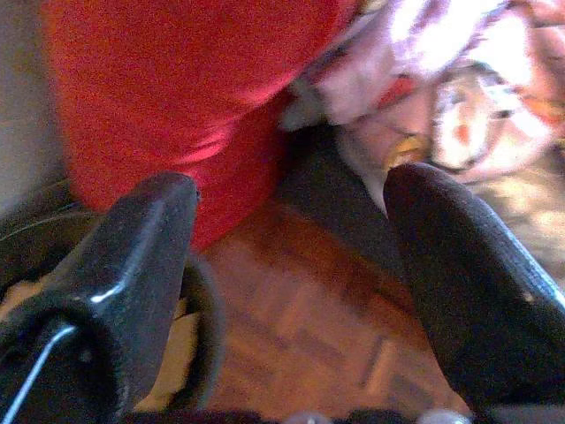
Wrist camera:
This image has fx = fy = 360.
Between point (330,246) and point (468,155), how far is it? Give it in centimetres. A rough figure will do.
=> 41cm
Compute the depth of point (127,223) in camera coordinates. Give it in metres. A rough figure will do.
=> 0.07m
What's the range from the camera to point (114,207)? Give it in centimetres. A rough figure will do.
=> 7cm
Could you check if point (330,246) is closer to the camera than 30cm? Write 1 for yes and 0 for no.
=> 0
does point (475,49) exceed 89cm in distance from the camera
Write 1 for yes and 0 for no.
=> 0
